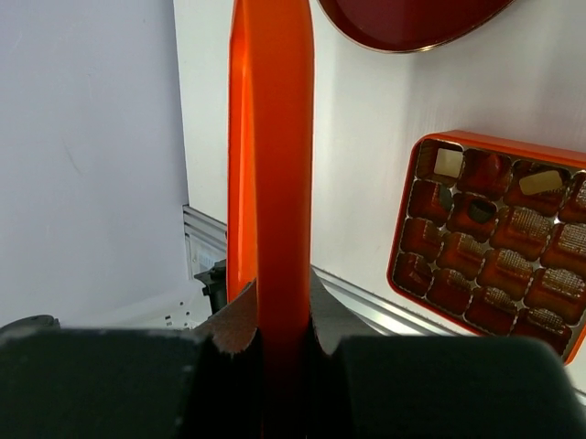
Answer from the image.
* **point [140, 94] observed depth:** 729 millimetres
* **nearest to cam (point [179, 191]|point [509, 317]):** Point [509, 317]
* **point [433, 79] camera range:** 380 millimetres
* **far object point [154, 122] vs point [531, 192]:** Point [154, 122]
